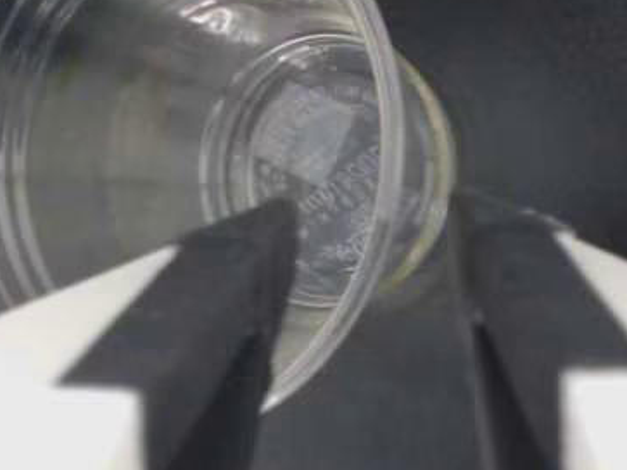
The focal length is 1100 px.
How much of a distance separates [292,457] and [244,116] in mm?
74

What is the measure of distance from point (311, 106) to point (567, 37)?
0.05 m

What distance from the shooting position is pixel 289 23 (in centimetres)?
21.8

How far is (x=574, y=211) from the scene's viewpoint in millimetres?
211

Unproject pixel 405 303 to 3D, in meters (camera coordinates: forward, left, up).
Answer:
(0.226, -0.019, -0.014)

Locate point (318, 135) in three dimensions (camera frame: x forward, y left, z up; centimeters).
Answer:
(23.1, -0.1, 2.1)

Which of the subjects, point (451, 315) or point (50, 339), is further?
point (451, 315)

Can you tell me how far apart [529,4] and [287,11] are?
0.05 metres

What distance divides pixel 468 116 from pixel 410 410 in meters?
0.06

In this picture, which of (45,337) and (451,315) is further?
(451,315)

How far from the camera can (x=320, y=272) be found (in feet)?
0.75

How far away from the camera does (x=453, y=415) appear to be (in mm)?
220

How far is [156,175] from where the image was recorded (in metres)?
0.22

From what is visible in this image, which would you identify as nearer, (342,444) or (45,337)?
(45,337)

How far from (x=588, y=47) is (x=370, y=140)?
47 millimetres

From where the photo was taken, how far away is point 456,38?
0.22 m

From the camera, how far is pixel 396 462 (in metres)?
0.23

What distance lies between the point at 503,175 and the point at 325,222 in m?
0.04

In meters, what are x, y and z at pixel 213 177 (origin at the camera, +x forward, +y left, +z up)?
(0.230, 0.021, 0.012)

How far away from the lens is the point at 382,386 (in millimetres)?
228

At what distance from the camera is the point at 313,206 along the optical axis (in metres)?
0.23
